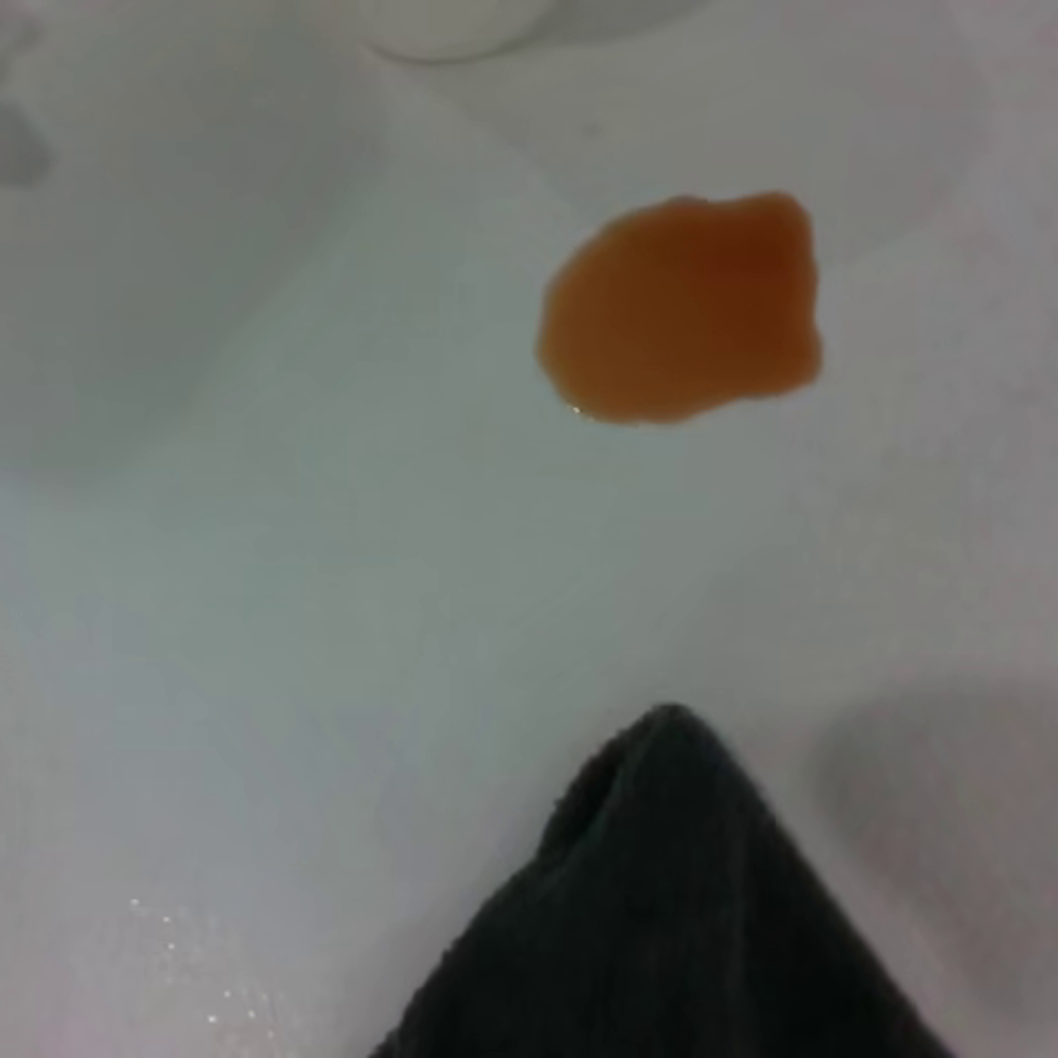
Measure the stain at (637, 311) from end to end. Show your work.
Actual span ≈ 4.6 cm
Edge pixels: (541, 317), (816, 301)
Span in pixels = √((816 − 541)² + (317 − 301)²) = 275 px
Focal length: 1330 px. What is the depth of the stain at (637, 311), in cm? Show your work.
Depth = focal length × actual span ÷ span in pixels = 1330 × 4.6 ÷ 275 = 22.2 cm
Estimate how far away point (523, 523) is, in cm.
22.4
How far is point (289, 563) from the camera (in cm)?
22.7
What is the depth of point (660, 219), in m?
0.23
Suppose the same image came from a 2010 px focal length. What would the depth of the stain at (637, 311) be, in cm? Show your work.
Depth = focal length × actual span ÷ span in pixels = 2010 × 4.6 ÷ 275 = 33.6 cm
